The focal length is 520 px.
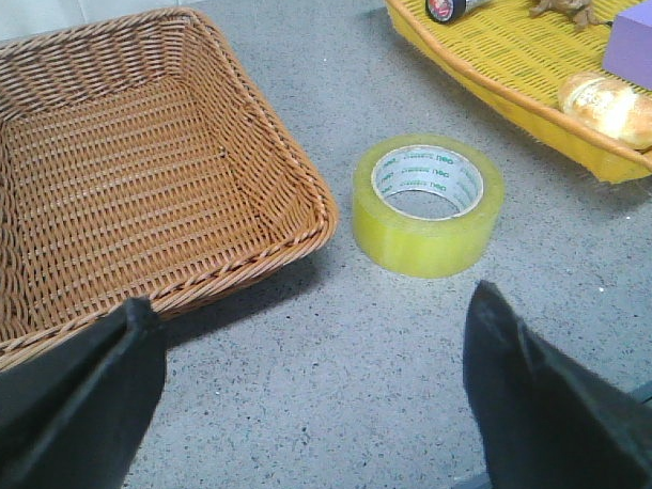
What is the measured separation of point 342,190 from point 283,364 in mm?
166

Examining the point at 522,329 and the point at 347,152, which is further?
the point at 347,152

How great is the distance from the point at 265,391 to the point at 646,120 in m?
0.36

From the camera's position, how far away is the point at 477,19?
1.998 ft

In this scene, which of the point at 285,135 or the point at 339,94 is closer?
the point at 285,135

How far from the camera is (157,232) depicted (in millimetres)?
397

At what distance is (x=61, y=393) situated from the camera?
0.08 meters

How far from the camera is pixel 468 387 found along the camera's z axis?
108 mm

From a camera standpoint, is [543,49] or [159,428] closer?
[159,428]

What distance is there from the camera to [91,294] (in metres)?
0.36

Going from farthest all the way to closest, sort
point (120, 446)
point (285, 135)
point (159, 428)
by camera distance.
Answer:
point (285, 135), point (159, 428), point (120, 446)

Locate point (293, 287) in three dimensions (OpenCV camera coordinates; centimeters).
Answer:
(-2.4, 3.1, 38.1)

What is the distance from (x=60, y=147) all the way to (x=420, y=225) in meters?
0.33

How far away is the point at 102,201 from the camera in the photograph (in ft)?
1.38

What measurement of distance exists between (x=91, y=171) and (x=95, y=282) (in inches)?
4.76

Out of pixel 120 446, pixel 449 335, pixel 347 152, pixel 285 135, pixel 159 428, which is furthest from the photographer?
pixel 347 152

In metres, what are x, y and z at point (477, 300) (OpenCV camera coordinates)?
(0.031, 0.011, 0.108)

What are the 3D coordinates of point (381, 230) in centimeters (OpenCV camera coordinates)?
(3.8, -1.0, 36.5)

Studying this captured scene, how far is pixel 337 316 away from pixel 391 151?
136mm

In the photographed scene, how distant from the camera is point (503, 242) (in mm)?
408

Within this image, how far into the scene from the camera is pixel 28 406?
2.73 inches

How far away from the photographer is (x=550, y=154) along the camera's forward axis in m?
0.47

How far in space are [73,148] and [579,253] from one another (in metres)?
0.43
